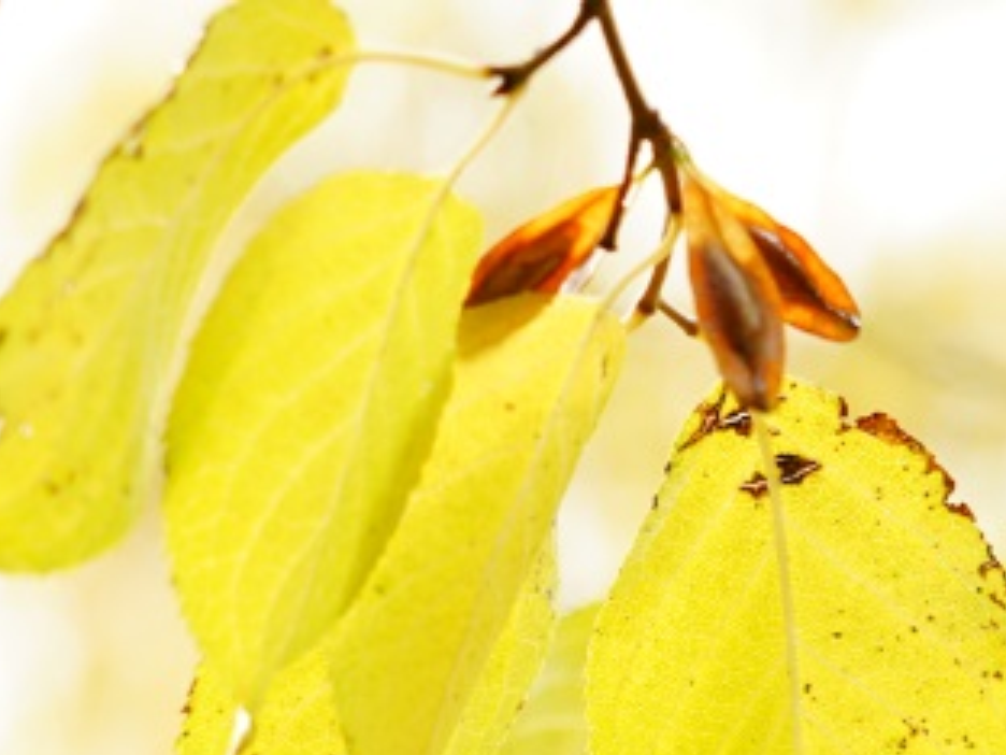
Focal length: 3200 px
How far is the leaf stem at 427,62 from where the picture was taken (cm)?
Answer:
~31.9 cm
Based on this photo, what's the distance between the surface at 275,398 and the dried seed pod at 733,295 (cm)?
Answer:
~4.5 cm
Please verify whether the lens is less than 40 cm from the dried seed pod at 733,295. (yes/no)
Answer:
yes
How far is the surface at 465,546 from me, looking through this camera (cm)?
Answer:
~30.6 cm
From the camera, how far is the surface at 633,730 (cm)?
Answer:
~32.7 cm
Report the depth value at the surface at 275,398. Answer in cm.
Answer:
~30.1 cm
